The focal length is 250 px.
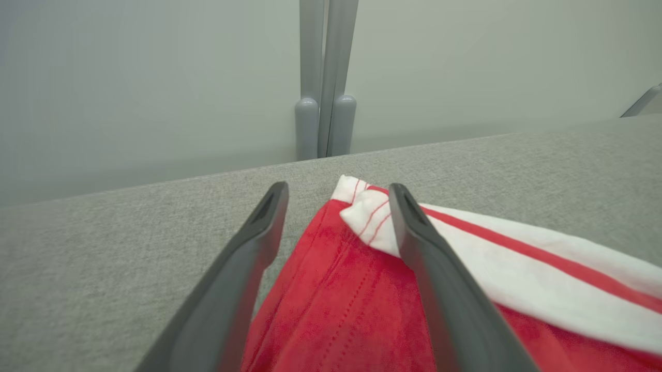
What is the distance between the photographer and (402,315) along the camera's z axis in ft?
0.316

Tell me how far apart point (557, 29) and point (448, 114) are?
0.223 m

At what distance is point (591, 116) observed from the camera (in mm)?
609

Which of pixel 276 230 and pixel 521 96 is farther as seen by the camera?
pixel 521 96

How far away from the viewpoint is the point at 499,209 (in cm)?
14.5

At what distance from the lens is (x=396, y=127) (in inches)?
20.47

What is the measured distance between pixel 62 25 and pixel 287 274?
39.1cm

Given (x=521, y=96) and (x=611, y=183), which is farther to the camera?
(x=521, y=96)

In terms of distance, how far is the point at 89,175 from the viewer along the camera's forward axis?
407mm

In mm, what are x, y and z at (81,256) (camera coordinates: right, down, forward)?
(-108, 34, 106)

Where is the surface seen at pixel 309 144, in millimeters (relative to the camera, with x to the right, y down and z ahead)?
(-40, -62, 477)

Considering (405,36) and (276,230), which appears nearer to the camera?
(276,230)

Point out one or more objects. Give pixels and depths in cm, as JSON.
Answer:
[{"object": "shorts", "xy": [345, 296], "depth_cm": 9.7}, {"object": "grey post", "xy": [328, 77], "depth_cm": 40.4}]

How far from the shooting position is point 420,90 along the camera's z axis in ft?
1.513

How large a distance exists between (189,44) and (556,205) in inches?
15.99

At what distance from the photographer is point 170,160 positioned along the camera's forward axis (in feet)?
1.455

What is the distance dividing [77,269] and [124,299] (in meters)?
0.028

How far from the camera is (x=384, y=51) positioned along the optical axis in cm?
39.0
